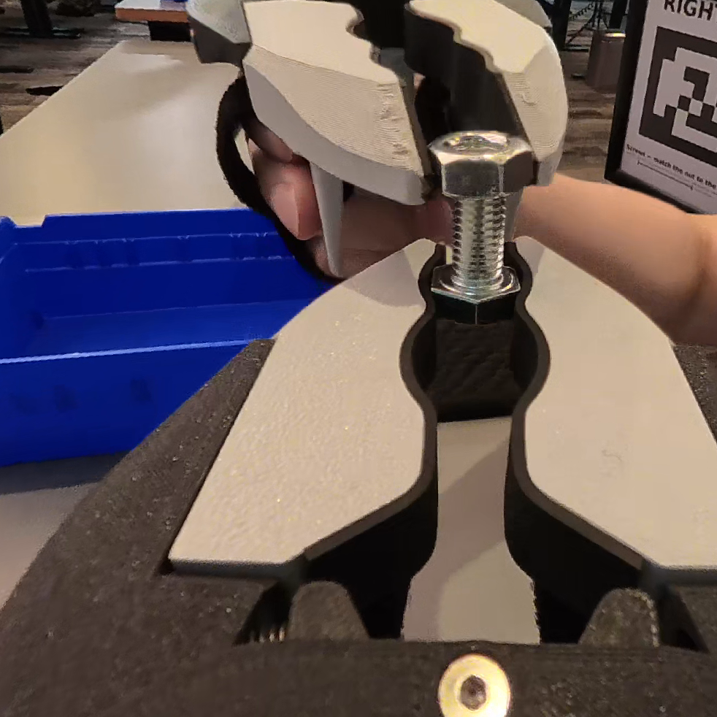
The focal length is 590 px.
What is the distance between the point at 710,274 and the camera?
366mm

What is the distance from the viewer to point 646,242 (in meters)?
0.352

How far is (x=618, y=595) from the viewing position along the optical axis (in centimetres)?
5.9

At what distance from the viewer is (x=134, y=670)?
64 millimetres

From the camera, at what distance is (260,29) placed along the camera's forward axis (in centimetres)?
13.1

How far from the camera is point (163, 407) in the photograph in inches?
18.16

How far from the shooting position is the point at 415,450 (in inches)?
3.09

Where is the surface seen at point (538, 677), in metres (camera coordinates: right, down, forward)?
(0.016, 0.027, 0.052)

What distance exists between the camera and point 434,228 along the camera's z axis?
0.207 metres

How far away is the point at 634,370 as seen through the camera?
84 mm
